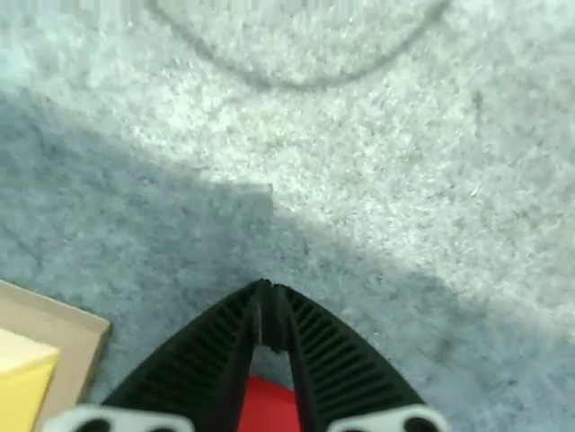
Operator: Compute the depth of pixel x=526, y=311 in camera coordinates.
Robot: approximately 13.6 centimetres
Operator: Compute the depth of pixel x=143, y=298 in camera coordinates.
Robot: approximately 13.0 centimetres
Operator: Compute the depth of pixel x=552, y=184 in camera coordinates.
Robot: approximately 12.6 centimetres
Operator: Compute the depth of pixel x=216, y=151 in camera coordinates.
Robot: approximately 12.0 centimetres
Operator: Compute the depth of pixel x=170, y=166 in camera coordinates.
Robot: approximately 12.0 centimetres
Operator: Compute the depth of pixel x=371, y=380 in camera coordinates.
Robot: approximately 8.7 centimetres
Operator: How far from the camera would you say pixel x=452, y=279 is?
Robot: approximately 13.2 centimetres
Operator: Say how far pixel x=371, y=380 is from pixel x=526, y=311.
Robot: approximately 7.7 centimetres
